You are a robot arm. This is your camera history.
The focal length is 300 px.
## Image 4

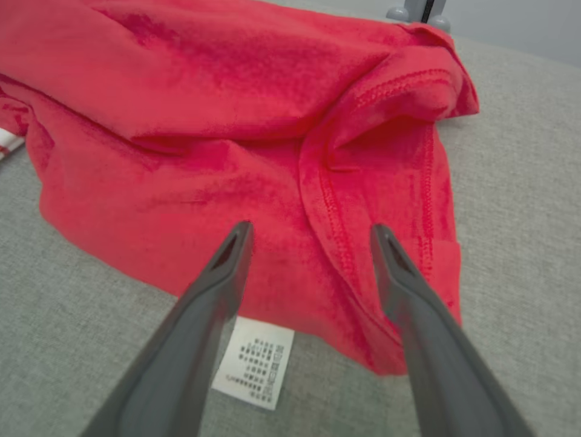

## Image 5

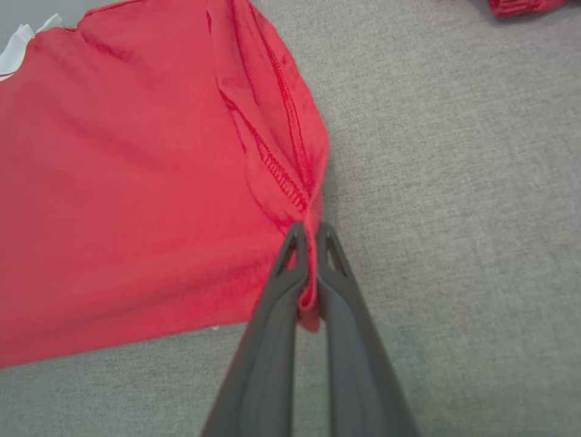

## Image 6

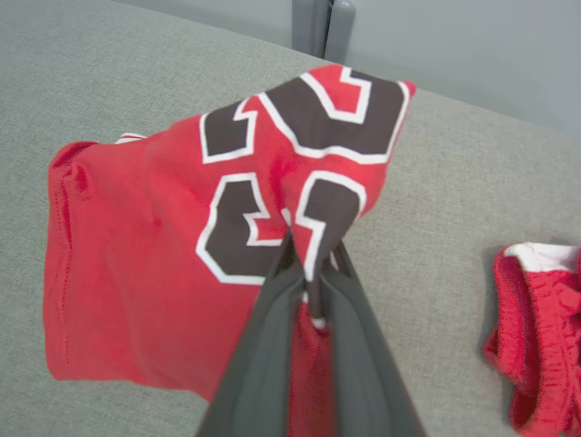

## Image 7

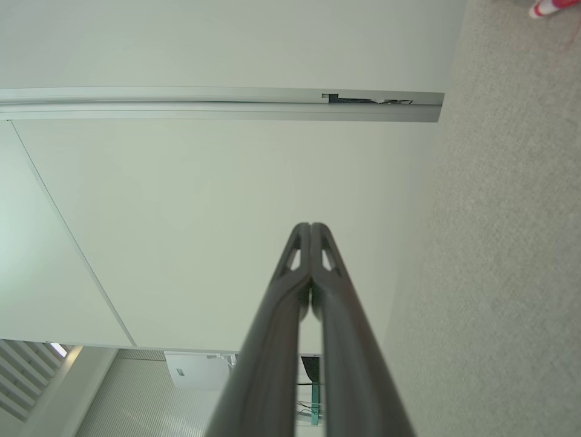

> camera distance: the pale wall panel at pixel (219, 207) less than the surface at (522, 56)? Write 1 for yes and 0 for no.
0
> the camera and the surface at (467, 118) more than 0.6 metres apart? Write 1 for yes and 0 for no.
0
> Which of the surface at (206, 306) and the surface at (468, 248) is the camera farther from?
surface at (206, 306)
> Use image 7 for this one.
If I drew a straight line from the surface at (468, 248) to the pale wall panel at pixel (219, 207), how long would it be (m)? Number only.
0.681
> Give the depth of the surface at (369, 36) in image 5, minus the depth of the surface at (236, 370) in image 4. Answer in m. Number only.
0.060
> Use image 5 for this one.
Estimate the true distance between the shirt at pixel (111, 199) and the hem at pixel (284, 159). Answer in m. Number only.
0.120
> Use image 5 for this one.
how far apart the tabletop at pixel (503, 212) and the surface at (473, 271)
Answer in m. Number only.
0.031
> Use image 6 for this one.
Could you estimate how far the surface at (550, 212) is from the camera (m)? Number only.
0.235
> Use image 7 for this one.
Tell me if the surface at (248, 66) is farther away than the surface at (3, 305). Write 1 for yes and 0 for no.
0
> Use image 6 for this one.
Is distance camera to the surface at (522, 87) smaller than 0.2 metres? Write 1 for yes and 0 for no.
0
